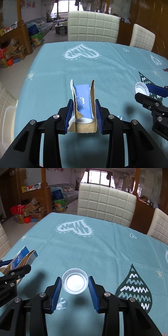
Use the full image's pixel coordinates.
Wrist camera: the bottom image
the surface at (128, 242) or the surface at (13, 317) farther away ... The surface at (128, 242)
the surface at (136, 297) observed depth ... 18.3 centimetres
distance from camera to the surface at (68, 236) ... 32.4 centimetres
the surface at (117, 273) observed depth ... 23.3 centimetres
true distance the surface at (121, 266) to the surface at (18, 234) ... 214.1 centimetres
